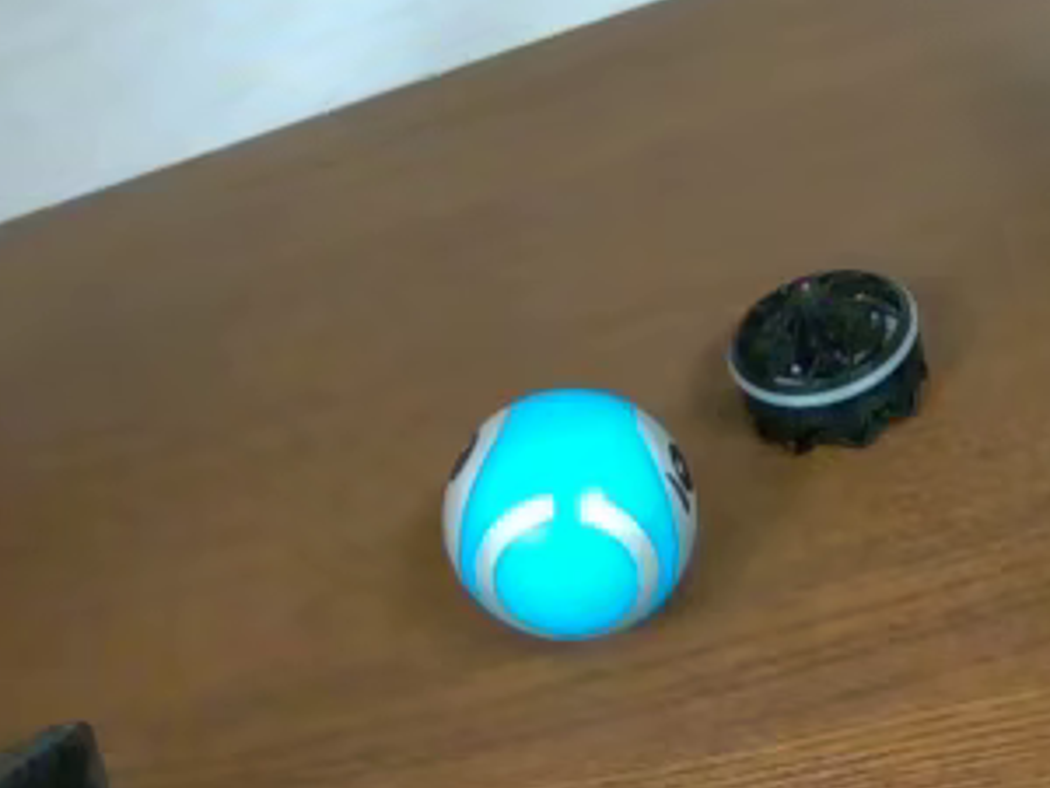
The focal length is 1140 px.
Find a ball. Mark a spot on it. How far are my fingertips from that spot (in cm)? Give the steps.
Where the fingertips would meet: at (655, 778), depth ≈ 9.5 cm
Ball: at (568, 513), depth ≈ 25.0 cm
Forward = object depth - fingertip depth = 25.0 - 9.5 = 15.5 cm
Right of the fingertips ≈ -2.1 cm
Down from the fingertips ≈ -0.4 cm
Straight-line distance = √(forward² + right² + down²) = √(15.5² + (-2.1)² + (-0.4)²) = 15.6 cm
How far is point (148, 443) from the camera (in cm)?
42.3
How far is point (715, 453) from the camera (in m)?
0.321
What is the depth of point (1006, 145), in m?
0.386
